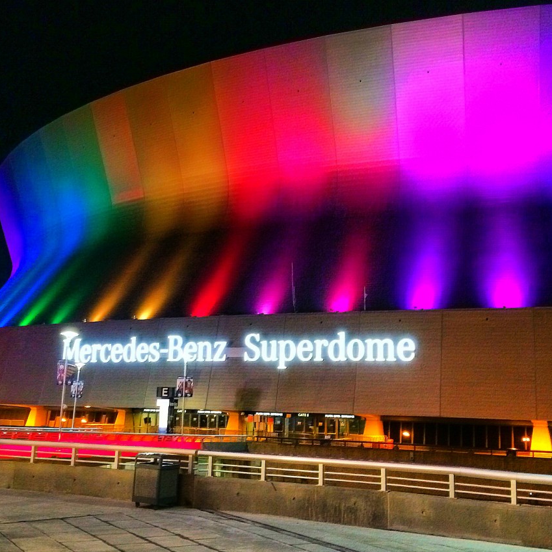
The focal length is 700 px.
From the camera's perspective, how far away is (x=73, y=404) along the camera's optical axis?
1477 inches

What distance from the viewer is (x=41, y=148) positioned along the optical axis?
4485 centimetres

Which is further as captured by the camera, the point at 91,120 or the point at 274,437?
the point at 91,120

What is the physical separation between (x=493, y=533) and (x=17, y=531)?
20.2 ft

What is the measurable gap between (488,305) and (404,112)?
401 inches

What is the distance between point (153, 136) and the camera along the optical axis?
39361mm

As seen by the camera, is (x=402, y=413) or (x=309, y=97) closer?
(x=402, y=413)

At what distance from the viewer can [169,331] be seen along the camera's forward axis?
1362 inches

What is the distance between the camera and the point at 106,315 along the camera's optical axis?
37006 millimetres

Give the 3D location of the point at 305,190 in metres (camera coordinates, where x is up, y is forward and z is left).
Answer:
(4.36, 35.96, -1.49)

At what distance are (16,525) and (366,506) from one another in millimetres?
4915

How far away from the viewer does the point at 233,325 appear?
33.1 meters

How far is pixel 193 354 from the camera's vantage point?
3385 cm

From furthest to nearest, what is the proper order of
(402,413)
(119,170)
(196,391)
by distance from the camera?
1. (119,170)
2. (196,391)
3. (402,413)

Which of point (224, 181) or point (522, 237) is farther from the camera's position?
point (224, 181)

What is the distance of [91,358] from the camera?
3678 centimetres

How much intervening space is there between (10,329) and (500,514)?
116 ft

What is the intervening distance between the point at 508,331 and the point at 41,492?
63.9 feet

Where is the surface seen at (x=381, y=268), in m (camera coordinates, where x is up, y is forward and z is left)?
(0.35, 31.66, -4.77)

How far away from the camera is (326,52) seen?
110 ft

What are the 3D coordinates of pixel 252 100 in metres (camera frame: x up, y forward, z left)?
(8.97, 35.90, 1.20)

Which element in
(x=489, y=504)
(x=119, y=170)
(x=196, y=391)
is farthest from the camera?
(x=119, y=170)

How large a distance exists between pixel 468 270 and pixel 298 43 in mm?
13627
